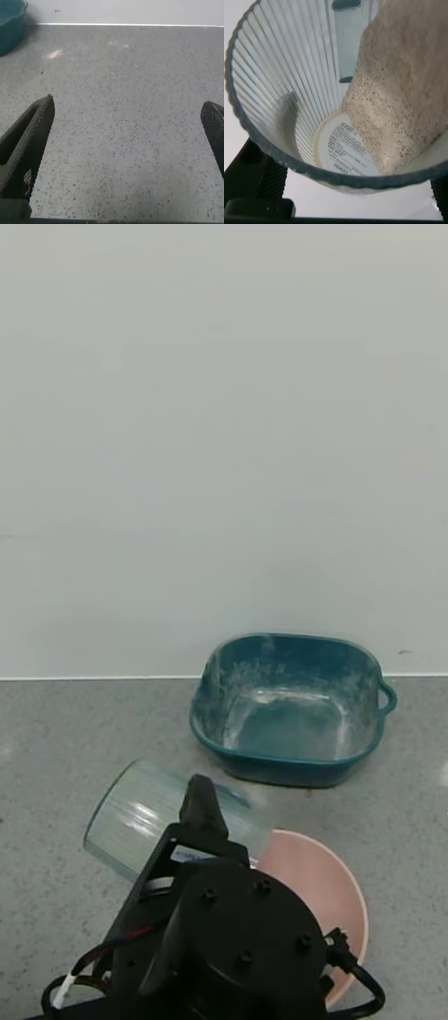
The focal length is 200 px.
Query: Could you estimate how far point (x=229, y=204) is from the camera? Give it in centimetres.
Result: approximately 6.1 centimeters
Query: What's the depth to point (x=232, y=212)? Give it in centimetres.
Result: approximately 5.9 centimeters
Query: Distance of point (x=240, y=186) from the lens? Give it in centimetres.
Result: approximately 7.0 centimeters
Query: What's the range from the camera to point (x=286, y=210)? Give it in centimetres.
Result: approximately 6.1 centimeters
